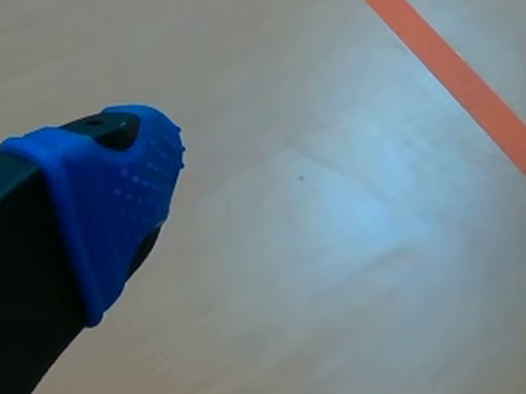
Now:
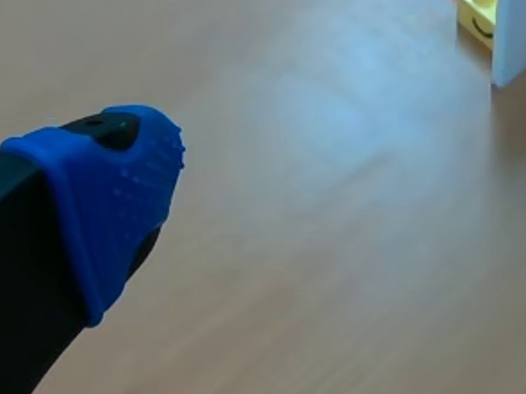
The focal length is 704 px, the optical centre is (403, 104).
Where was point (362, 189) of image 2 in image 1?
[379, 277]
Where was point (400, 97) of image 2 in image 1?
[420, 200]
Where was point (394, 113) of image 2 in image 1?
[414, 213]
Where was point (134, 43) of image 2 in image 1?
[195, 128]
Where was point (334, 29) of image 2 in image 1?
[368, 134]
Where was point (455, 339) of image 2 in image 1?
out of view
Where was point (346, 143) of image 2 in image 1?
[369, 235]
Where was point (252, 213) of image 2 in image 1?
[280, 287]
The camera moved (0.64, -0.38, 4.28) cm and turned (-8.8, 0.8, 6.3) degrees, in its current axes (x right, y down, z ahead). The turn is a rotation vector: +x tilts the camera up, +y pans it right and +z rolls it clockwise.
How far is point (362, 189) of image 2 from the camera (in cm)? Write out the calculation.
Match in image 1: (379, 277)
Lens distortion: small
With the camera's turn undone = (379, 277) rotated by (8.8, -0.8, -6.3) degrees = (383, 168)
Shift in x = 383 - 362 = 21 px
Pixels from centre = 383 - 403 = -20 px
Depth = (focal length * move right - pixels from centre * move ahead) / shift = (704 * 0.64 - (-20) * 4.28) / 21 = (450.56 - (-85.6)) / 21 = 536.16 / 21 = 25.5 cm
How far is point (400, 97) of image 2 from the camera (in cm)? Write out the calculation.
Match in image 1: (420, 200)
Lens distortion: small
With the camera's turn undone = (420, 200) rotated by (8.8, -0.8, -6.3) degrees = (414, 90)
Shift in x = 414 - 400 = 14 px
Pixels from centre = 414 - 403 = 11 px
Depth = (focal length * move right - pixels from centre * move ahead) / shift = (704 * 0.64 - 11 * 4.28) / 14 = (450.56 - 47.08) / 14 = 403.48 / 14 = 28.8 cm
